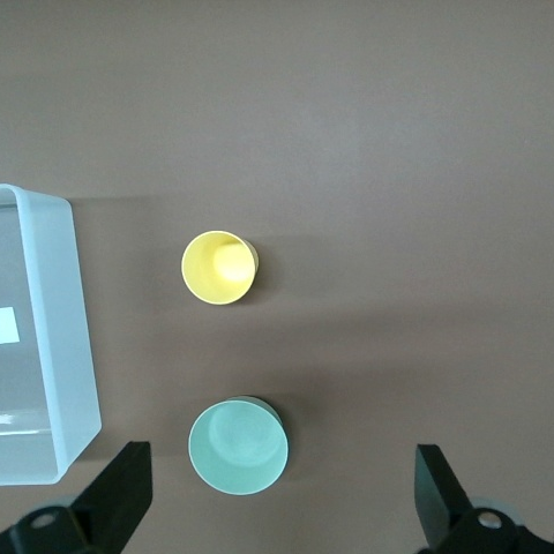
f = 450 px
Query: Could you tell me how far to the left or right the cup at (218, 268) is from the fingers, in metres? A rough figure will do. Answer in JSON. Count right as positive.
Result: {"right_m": -0.10}
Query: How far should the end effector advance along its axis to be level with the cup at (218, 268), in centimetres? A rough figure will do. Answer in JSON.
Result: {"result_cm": 38}
